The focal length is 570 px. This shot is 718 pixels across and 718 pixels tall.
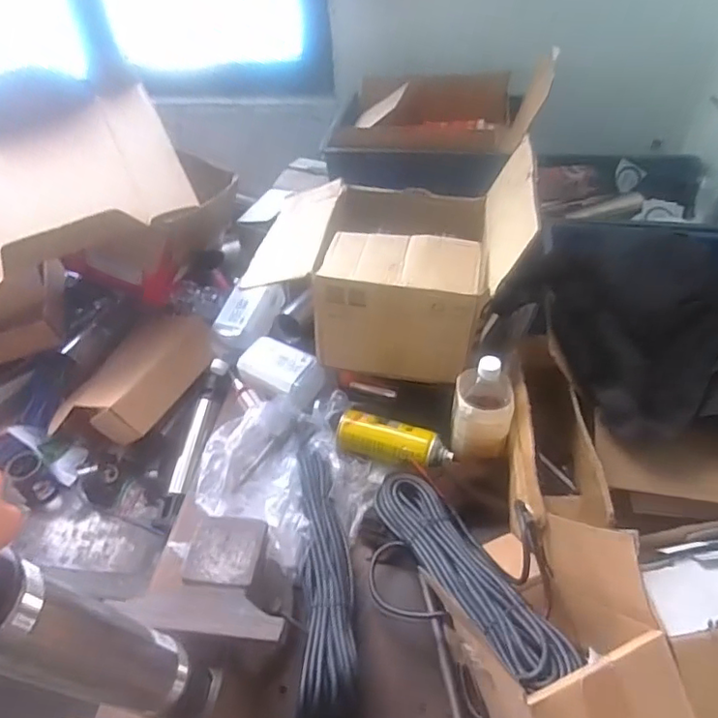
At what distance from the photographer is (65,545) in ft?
3.329

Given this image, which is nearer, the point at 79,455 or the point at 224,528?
the point at 224,528

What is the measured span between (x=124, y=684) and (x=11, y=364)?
0.890m

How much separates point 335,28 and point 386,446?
3.608 ft

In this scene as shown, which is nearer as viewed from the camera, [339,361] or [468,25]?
[339,361]

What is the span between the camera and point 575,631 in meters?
0.719

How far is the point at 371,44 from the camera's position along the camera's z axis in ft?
4.855

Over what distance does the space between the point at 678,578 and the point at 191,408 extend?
82.2 centimetres

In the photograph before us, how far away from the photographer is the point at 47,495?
1076 mm

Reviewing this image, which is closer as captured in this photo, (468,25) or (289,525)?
(289,525)

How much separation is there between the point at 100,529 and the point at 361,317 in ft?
2.005

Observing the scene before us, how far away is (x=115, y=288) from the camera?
1315 millimetres

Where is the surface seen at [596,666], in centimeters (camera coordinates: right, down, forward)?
(21.5, 27.8, 51.5)

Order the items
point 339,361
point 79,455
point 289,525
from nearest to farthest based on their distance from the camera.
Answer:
1. point 289,525
2. point 339,361
3. point 79,455

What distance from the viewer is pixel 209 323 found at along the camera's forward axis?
1103mm

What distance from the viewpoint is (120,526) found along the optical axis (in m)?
1.026

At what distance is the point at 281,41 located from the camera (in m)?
1.514

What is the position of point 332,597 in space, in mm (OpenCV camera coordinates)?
(-35, 314, 749)

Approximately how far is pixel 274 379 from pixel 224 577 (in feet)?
1.378

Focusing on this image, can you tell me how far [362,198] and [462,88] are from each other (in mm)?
399

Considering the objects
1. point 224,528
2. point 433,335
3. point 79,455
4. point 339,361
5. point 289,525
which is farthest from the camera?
point 79,455

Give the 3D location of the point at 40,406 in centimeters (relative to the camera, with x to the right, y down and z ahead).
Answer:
(-63.5, 9.5, 113.4)

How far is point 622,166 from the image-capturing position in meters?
1.396
